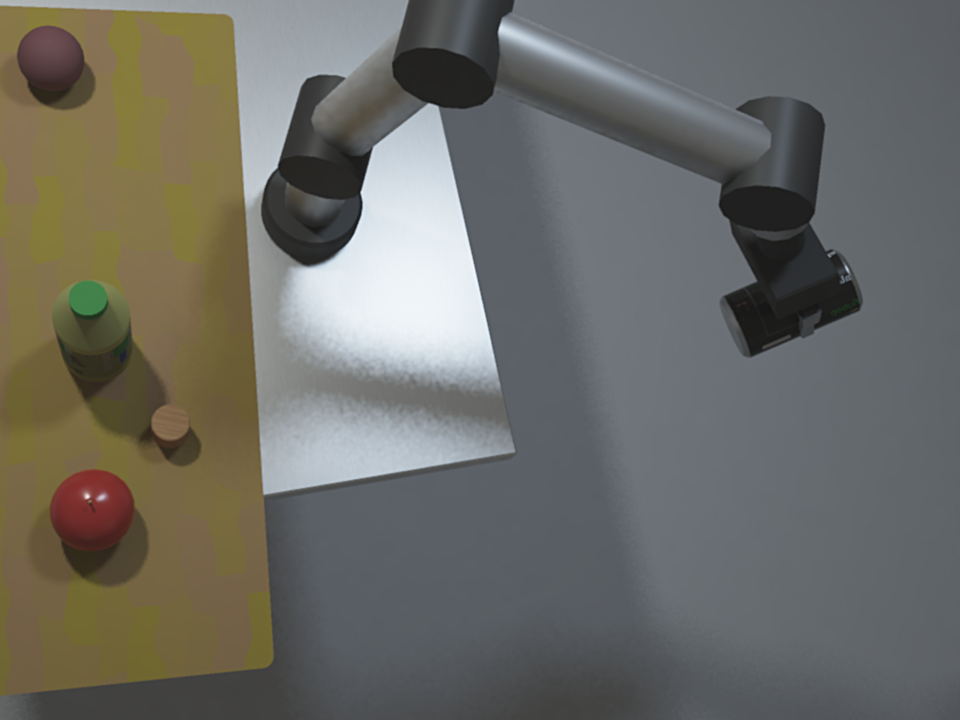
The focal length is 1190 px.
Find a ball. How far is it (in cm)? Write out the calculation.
Position in the image: (50, 58)
Opposite edges: (28, 80), (73, 36)
Size in pixels = √((73 - 28)² + (80 - 36)²) = 63 px
Real size ≈ 5.9 cm
Depth = focal length · real size / size in pixels = 1190 · 5.9 / 63 = 111.4 cm
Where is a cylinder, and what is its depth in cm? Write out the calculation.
Position in the image: (170, 426)
Opposite edges: (170, 404), (170, 447)
Size in pixels = 447 - 404 = 43 px
Real size ≈ 3.9 cm
Depth = focal length · real size / size in pixels = 1190 · 3.9 / 43 = 107.9 cm
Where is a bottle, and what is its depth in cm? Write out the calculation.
Position in the image: (93, 330)
Opposite edges: (58, 339), (130, 321)
Size in pixels = √((130 - 58)² + (339 - 321)²) = 74 px
Real size ≈ 6.0 cm
Depth = focal length · real size / size in pixels = 1190 · 6.0 / 74 = 96.5 cm
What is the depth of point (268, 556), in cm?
188.1
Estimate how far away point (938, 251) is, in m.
2.374
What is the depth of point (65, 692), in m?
1.753
